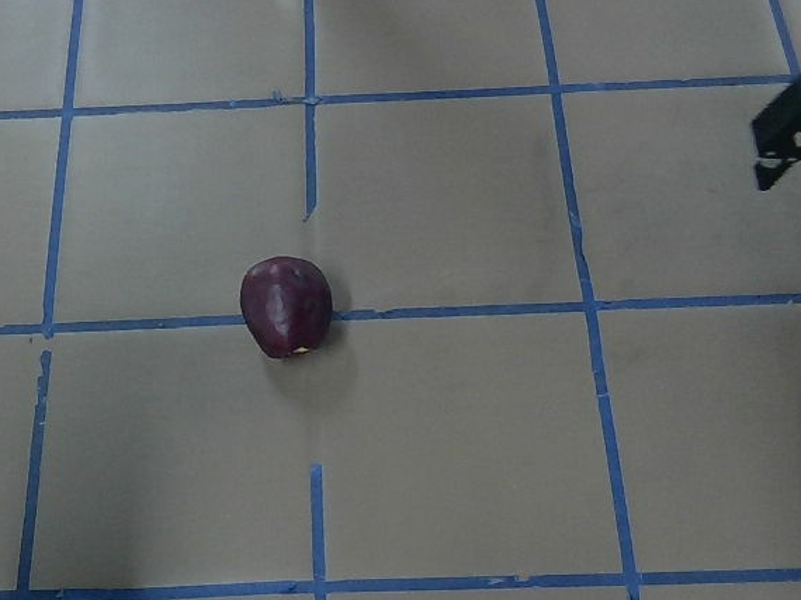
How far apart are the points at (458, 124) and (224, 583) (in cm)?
48.8
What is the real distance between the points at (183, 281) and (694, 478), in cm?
47.3
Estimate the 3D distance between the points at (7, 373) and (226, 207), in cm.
25.5
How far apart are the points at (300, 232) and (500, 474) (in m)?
0.287
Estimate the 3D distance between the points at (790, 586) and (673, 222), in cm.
33.2
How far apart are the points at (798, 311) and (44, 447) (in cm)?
67.1
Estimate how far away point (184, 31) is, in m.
1.032
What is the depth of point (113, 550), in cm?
80.6
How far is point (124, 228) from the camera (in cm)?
93.9
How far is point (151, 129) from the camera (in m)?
0.981
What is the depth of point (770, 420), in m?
0.826
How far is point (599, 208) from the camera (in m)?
0.914
